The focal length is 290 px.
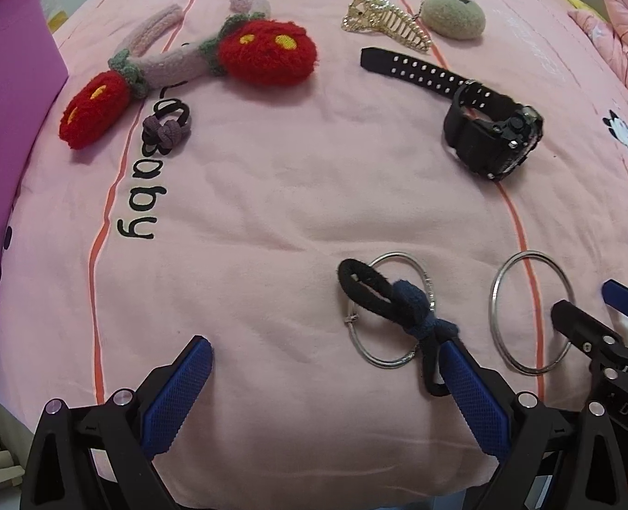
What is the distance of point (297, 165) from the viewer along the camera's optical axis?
0.482 ft

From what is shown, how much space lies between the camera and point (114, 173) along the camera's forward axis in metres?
0.147

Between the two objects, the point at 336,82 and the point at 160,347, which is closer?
the point at 160,347

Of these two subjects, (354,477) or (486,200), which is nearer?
(354,477)

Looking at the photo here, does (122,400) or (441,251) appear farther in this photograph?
(441,251)

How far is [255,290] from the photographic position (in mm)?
126

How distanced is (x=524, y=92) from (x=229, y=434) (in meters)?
0.332

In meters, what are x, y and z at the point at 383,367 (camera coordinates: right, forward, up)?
(0.031, 0.117, -0.050)

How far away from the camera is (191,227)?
0.448ft

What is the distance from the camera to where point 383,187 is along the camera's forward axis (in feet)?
0.470

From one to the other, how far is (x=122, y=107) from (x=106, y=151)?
1.36 inches

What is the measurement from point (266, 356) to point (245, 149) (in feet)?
0.363

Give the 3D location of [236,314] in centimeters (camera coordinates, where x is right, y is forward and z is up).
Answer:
(-3.5, 12.2, -2.6)

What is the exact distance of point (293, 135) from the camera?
153 mm

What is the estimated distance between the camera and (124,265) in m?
0.128

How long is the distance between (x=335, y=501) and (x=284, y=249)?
130mm

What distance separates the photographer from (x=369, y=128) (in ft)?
0.508

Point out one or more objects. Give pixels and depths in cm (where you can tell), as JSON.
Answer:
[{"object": "pink bedspread", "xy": [279, 190], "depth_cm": 14.2}, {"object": "silver bangle", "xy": [353, 331]}, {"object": "beige felt pouch", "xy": [453, 14]}, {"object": "knitted red-flower headband", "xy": [186, 65], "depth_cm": 15.3}, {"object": "small mauve hair tie", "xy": [166, 127]}]
